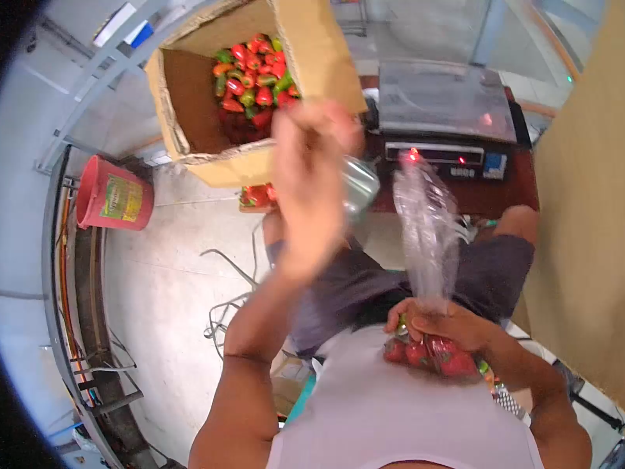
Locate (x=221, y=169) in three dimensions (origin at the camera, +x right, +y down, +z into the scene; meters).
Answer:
(-0.184, -0.124, 0.440)

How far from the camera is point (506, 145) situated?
40.1 cm

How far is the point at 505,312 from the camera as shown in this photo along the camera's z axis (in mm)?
347

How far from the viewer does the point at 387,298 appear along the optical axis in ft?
1.520

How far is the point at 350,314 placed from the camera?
47.3 cm

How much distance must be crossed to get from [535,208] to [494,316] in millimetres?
365

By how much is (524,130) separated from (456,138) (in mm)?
297

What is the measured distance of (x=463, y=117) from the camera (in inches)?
16.27

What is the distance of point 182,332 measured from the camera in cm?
129.3

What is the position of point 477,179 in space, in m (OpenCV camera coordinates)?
(0.410, -0.137, 0.489)

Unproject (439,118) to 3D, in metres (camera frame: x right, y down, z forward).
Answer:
(0.276, -0.260, 0.434)

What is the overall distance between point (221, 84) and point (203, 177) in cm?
33.2

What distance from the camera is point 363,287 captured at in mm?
471

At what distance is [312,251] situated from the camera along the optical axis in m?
0.207

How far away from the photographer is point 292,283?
0.236 m
